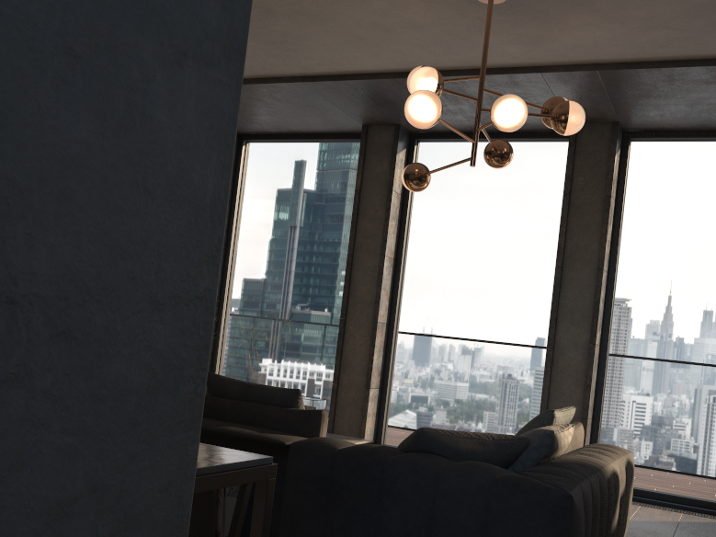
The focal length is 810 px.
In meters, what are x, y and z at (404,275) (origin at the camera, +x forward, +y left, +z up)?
(7.56, -0.44, -0.07)

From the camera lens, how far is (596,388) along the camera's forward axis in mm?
6656

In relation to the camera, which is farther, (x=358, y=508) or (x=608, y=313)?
(x=608, y=313)

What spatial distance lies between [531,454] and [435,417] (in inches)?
156

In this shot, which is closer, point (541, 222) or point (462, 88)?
point (462, 88)

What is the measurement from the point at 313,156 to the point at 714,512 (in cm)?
479

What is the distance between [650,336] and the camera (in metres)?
6.58

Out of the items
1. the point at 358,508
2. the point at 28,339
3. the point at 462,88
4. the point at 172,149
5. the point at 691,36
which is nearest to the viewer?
the point at 28,339

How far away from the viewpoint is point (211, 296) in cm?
81

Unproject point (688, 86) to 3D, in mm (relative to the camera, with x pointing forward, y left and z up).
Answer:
(5685, -2279, 1246)

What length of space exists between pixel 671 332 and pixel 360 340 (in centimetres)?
264

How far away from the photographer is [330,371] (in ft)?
25.4

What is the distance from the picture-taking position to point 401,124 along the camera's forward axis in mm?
7456

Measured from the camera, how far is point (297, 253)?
807 cm

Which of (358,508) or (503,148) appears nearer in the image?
(358,508)

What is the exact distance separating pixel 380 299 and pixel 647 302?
2.27 meters

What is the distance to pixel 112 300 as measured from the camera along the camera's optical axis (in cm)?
68

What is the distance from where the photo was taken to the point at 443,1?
4901 mm

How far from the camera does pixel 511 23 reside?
5098mm

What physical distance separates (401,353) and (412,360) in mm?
129

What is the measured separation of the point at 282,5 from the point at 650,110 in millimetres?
2938

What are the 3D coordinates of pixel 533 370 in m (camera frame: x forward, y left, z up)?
(6.94, -1.51, -0.87)

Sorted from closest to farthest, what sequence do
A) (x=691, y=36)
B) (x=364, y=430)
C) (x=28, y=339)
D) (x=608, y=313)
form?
(x=28, y=339) → (x=691, y=36) → (x=608, y=313) → (x=364, y=430)
